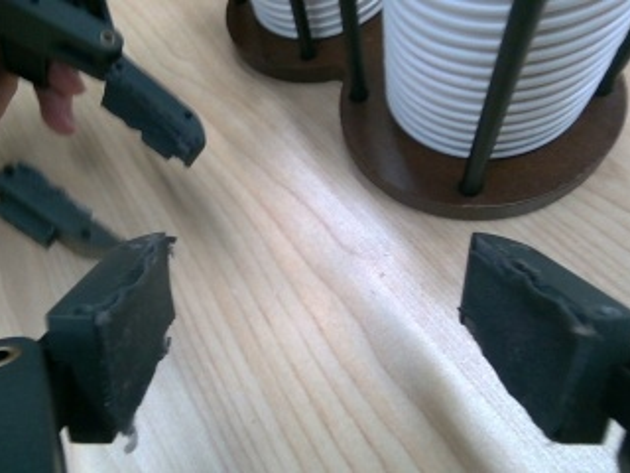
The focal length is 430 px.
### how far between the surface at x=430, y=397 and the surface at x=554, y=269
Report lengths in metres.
0.080

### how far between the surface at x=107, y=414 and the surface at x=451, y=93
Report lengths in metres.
0.135

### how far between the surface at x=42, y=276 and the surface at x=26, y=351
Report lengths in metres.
0.159

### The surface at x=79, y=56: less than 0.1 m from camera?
No

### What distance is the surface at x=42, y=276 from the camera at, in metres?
0.195

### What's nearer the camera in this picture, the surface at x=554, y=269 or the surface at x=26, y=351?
surface at x=26, y=351

